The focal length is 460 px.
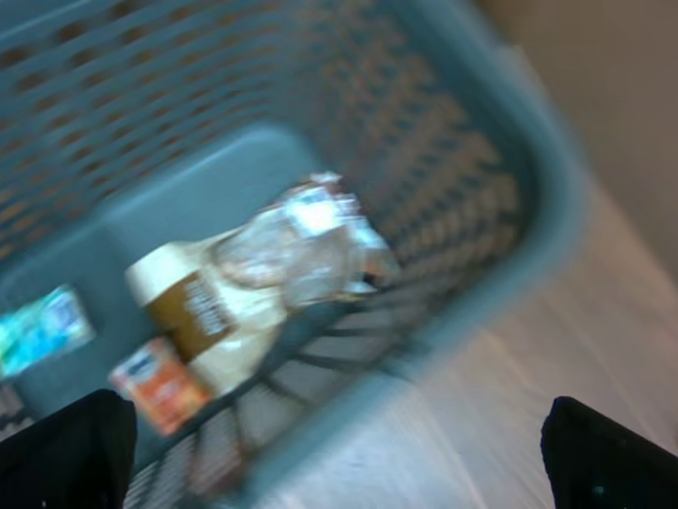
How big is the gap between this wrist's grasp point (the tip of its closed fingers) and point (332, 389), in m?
0.156

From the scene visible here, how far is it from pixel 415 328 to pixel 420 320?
0.046 feet

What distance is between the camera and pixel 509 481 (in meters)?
0.495

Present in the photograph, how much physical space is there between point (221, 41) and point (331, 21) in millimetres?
90

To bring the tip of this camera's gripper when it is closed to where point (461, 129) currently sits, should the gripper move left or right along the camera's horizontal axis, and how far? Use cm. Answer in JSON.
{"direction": "right", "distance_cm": 8.5}

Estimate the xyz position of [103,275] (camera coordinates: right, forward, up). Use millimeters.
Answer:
(-228, 441, -20)

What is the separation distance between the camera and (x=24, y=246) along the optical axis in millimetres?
422

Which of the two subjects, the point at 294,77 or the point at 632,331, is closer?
the point at 294,77

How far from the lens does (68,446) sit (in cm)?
7.6

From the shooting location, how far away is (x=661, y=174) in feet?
1.912

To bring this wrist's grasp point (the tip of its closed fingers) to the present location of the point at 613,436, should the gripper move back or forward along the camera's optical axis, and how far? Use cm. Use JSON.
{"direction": "back", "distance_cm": 2.0}

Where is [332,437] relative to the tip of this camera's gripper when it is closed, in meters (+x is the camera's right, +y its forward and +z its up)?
(-0.001, 0.122, -0.053)

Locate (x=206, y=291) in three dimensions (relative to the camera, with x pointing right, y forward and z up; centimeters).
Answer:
(-12.2, 42.3, -3.5)

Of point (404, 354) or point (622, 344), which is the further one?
point (622, 344)

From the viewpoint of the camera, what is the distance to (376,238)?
465mm

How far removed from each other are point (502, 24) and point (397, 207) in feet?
1.500

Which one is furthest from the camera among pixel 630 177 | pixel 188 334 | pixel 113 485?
pixel 630 177

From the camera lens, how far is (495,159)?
299mm

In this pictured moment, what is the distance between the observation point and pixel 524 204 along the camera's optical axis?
279mm

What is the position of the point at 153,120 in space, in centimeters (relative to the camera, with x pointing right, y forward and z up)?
(-16.1, 39.4, 11.6)

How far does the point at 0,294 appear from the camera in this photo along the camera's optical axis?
0.416m

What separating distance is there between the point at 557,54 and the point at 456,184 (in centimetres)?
43.5

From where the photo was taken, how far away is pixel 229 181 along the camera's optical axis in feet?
1.594

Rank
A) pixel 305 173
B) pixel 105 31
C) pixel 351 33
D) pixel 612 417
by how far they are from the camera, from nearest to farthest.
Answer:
pixel 105 31, pixel 351 33, pixel 305 173, pixel 612 417

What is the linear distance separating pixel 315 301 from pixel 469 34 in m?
0.260

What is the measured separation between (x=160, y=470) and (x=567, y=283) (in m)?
0.495

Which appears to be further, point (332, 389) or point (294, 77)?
point (294, 77)
